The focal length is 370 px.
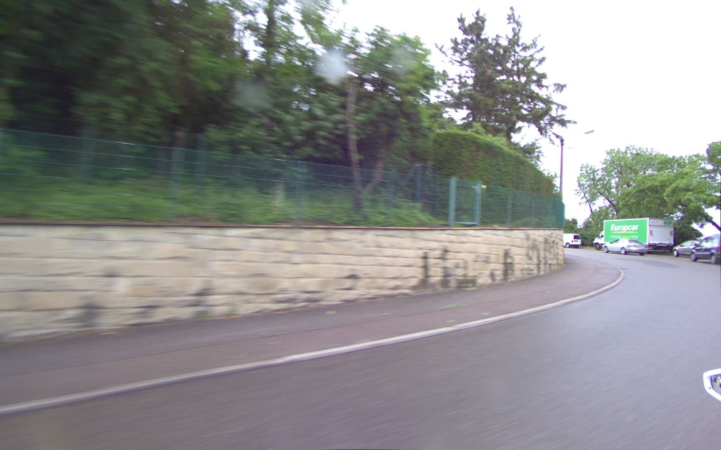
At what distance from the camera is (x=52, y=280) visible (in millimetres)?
5458

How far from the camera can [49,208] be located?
5.82m

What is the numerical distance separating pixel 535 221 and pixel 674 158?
34089 millimetres

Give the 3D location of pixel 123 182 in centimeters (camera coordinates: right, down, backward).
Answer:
(-477, -87, -736)

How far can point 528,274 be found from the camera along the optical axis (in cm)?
1274

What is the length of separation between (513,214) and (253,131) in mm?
10073

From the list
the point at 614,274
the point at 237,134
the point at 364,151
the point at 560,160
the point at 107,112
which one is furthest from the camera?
the point at 560,160

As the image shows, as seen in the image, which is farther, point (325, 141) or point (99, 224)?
point (325, 141)

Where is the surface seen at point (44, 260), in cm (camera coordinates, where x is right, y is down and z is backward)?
(-467, 46, -542)

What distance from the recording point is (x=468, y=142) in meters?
11.6

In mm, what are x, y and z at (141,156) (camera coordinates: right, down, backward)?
(-5273, -1628, -8771)

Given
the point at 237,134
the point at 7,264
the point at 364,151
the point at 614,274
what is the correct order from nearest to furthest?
the point at 7,264 < the point at 237,134 < the point at 364,151 < the point at 614,274

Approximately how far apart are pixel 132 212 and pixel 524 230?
12.0 meters

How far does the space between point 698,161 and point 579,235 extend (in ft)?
59.6

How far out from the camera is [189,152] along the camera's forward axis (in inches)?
376

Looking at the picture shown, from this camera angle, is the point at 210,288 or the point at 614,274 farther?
the point at 614,274

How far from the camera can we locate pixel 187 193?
7595 mm

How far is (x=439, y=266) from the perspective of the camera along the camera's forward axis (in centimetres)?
983

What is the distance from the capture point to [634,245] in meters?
32.5

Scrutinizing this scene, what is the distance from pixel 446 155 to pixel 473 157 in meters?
0.96

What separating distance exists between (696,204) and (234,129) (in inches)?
1829

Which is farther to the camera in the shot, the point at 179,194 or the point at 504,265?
the point at 504,265

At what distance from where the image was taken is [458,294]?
8.83 metres
